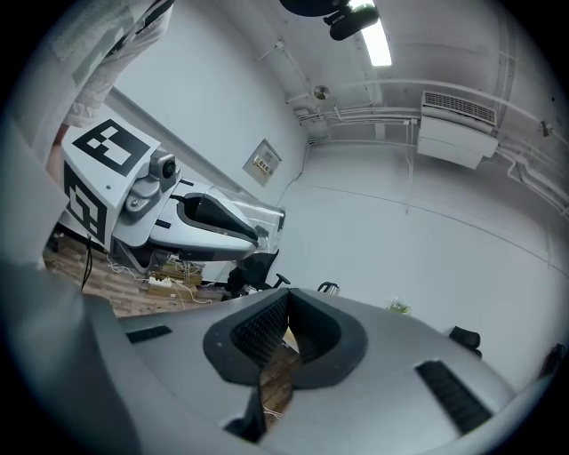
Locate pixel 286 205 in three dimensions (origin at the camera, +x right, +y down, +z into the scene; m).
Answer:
(0.007, -0.319, 2.275)

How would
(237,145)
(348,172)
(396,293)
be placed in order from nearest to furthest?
(396,293)
(237,145)
(348,172)

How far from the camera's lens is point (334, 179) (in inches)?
77.41

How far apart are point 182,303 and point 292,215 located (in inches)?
74.49

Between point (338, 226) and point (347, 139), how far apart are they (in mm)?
1513

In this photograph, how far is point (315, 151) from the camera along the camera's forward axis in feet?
7.85

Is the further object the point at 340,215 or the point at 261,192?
the point at 261,192

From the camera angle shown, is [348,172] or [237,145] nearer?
[237,145]

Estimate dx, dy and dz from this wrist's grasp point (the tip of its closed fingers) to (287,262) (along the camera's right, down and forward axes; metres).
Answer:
(0.026, 0.497, 1.784)

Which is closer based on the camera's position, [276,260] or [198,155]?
[198,155]

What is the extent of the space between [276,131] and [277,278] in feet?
7.25

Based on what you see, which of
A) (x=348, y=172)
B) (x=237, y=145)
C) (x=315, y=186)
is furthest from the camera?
(x=315, y=186)

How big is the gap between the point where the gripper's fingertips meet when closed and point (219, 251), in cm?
6.3

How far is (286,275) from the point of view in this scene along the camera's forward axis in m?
1.82

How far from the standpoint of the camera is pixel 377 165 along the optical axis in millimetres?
1640

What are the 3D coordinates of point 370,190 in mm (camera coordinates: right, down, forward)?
(1123, -452, 1603)

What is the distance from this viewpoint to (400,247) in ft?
3.92

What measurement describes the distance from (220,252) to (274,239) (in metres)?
0.07

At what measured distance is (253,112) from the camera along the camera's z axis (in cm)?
147.0

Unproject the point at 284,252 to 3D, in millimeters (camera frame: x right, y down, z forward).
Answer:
(-34, 427, 1987)

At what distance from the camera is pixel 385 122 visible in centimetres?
132.1

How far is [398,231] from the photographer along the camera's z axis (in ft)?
4.13

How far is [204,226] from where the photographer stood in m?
0.12

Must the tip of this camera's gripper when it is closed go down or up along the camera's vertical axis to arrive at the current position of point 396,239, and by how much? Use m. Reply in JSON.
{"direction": "down", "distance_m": 0.115}

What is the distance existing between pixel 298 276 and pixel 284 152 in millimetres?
1925

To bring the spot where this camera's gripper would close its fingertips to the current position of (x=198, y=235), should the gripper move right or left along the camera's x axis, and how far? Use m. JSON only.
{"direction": "left", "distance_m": 0.071}

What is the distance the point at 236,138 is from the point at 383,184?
78.52 inches
